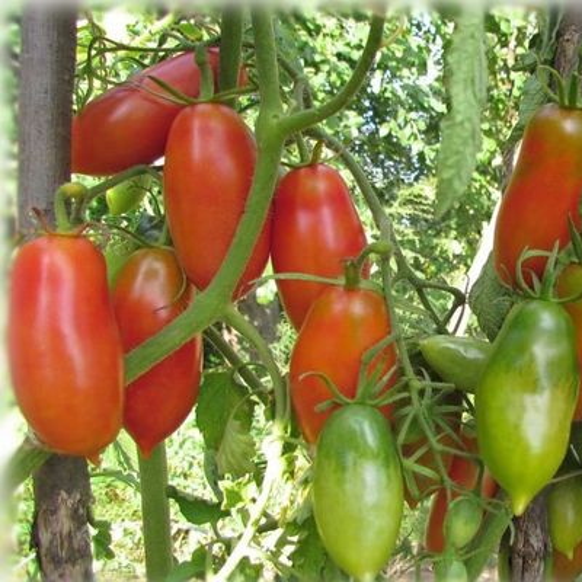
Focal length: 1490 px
Query: open gripper how much for the elongated plum tomato at column 66, row 345 in cm?
Result: 5.0 centimeters
Query: narrower than 7 centimeters, the green tomato at column 528, row 399?
Result: yep
Query: So how long's the elongated plum tomato at column 66, row 345 in cm?
Result: 10.3 centimeters
Query: Along the viewing direction, how far away is the elongated plum tomato at column 66, row 345 in cm?
Result: 68.7 centimeters
Query: How long does the green tomato at column 528, row 399 measure from end to end in cm?
Result: 9.8 centimeters
